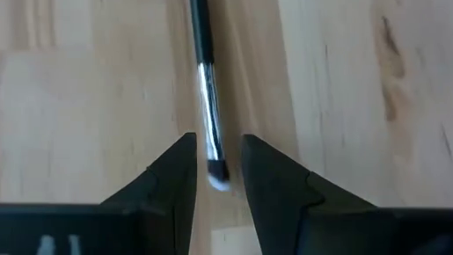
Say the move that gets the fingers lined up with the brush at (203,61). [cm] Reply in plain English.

The move is 0.8cm to the left and 2.8cm up.

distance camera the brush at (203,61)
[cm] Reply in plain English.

About 12.7cm.

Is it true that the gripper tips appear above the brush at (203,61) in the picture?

No.

